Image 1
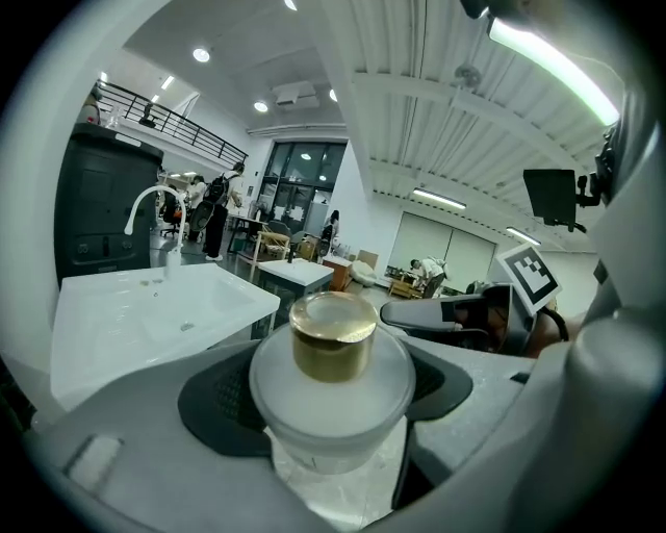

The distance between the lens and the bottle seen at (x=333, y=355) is 0.2 ft.
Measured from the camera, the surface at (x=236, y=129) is 14.9 ft away.
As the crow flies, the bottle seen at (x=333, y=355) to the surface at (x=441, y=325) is 0.4 ft.
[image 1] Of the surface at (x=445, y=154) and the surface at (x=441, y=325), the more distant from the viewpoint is the surface at (x=445, y=154).
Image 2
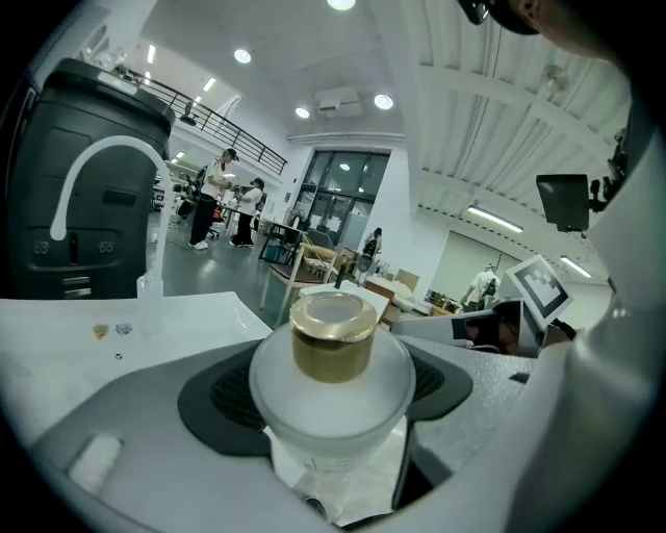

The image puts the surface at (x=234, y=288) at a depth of 4.8 ft.
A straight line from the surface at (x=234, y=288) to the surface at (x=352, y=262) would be 10.5 ft long.
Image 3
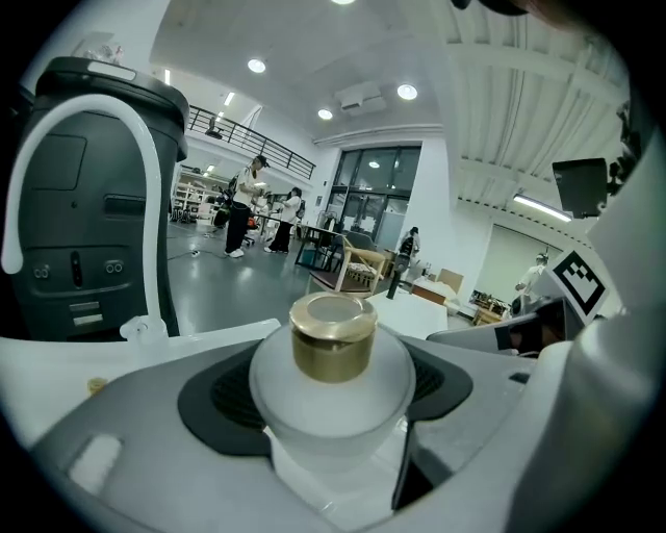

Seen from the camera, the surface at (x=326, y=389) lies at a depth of 0.2 ft.
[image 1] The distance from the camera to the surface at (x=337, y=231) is 14.0 ft.
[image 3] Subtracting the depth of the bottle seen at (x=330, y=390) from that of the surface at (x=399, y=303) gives 2.5 ft.
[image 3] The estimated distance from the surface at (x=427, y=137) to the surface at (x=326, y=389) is 19.7 ft.
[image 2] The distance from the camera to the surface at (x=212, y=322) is 1.2 ft.
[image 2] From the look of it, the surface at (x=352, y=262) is 13.9 ft from the camera.
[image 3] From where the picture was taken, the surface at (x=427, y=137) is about 11.8 ft away.
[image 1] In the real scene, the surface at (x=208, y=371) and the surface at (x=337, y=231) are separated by 14.2 ft, point to point.
